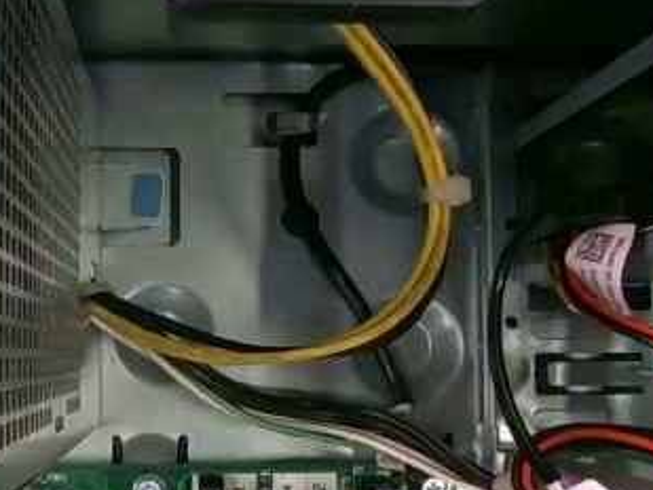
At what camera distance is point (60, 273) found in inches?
6.02

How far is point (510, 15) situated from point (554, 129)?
2.9cm

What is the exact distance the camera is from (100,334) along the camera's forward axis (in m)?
0.22

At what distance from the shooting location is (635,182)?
171mm

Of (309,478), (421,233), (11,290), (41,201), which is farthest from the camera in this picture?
(421,233)

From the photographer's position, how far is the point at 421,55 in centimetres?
23.2

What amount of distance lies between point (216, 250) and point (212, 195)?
15mm

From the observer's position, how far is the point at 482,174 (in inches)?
9.35

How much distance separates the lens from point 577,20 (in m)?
0.21

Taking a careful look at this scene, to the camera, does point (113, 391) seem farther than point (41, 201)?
Yes

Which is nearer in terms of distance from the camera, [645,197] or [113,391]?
[645,197]

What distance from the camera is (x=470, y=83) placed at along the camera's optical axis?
23.9cm

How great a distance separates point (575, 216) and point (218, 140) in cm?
9.9

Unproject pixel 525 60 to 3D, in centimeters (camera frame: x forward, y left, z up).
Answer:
(23.6, -5.2, 4.8)

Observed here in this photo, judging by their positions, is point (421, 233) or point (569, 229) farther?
point (421, 233)

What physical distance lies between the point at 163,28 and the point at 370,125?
6.3cm

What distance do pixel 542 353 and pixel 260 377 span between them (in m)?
0.07

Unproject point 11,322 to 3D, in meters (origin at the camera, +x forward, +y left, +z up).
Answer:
(0.107, 0.042, -0.010)

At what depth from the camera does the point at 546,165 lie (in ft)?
0.70

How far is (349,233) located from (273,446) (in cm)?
6.1

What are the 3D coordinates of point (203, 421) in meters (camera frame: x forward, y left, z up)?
(0.217, 0.032, -0.047)

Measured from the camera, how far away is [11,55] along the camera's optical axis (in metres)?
0.11

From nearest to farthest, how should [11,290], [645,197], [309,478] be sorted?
[11,290] → [645,197] → [309,478]
